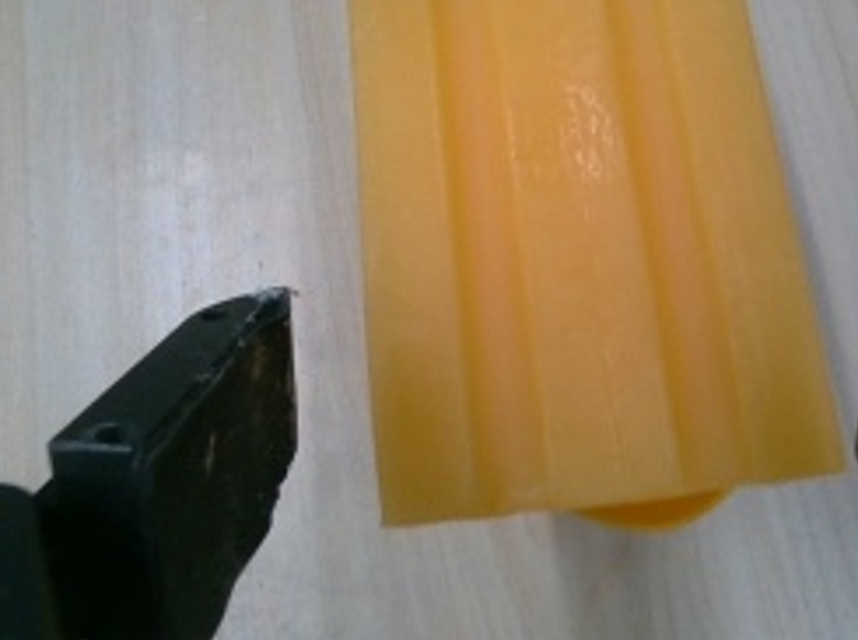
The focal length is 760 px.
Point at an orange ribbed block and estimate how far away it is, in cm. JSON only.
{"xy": [600, 372], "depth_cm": 11.9}
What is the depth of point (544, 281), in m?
0.12
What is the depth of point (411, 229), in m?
0.12
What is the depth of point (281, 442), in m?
0.09
